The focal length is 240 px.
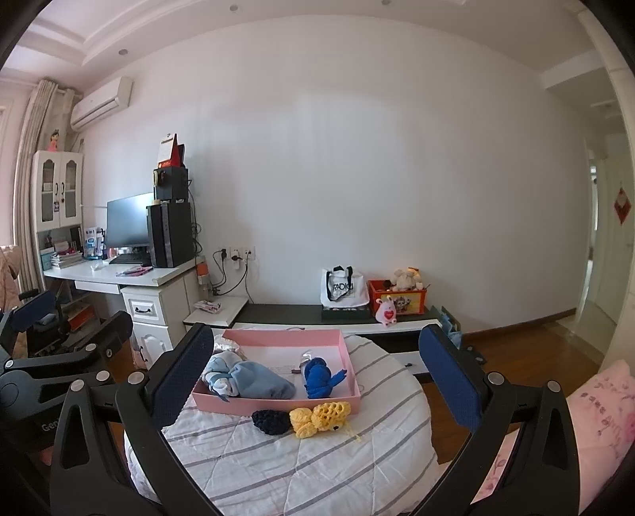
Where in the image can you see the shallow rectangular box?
(345, 359)

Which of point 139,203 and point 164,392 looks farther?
point 139,203

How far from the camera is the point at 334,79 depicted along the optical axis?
1.25 metres

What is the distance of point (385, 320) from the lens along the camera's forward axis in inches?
50.61

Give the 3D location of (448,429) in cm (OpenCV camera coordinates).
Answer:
(68.3, 89.1, 88.4)

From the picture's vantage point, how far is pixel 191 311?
4.342ft

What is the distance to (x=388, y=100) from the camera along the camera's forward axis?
1.28 m

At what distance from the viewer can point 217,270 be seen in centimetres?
152.5

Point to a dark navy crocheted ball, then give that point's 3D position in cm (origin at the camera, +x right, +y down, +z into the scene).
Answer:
[272, 422], at (-6.5, 25.0, 30.5)

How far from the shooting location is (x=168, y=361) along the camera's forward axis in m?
0.08

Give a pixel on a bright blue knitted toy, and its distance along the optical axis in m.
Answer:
[320,375], 0.388 m

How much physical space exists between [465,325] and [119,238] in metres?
2.68

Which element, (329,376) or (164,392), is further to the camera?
(329,376)

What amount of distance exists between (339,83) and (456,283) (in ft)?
5.09

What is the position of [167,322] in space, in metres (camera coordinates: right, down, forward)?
(-0.768, 0.346, 1.075)

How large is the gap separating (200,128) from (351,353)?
1.57 metres

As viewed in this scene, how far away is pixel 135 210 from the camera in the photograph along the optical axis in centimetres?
131.8

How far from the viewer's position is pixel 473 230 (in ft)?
4.73

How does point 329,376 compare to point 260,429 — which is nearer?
point 260,429

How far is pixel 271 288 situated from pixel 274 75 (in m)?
1.40
